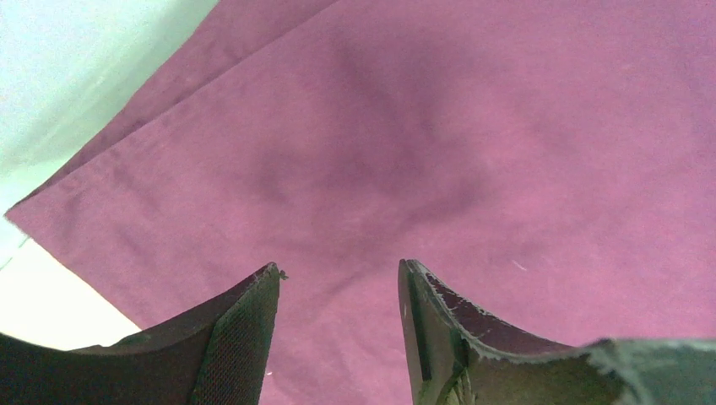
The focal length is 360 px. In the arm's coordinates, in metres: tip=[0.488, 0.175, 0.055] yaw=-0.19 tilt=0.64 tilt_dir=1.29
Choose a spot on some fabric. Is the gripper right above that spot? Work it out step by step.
Fabric: pixel (473, 137)
Where the gripper would land: (342, 238)
Error right in the picture ≈ 0.064 m
Error up in the picture ≈ 0.052 m
Picture right, in the arm's axes = (cos(yaw), sin(yaw)) = (cos(-0.19), sin(-0.19)) = (0.982, -0.189)
Picture up, in the arm's axes = (-sin(yaw), cos(yaw)) = (0.189, 0.982)
Move = error right × picture right + error up × picture up = 0.064 × (0.982, -0.189) + 0.052 × (0.189, 0.982) = (0.073, 0.039) m
Goal = tip + move = (0.488, 0.175) + (0.073, 0.039) = (0.561, 0.214) m
Length of the move = √(0.073² + 0.039²) = 0.083 m
Lined up (within 0.02 m)? 0.083 ≥ 0.02, so no
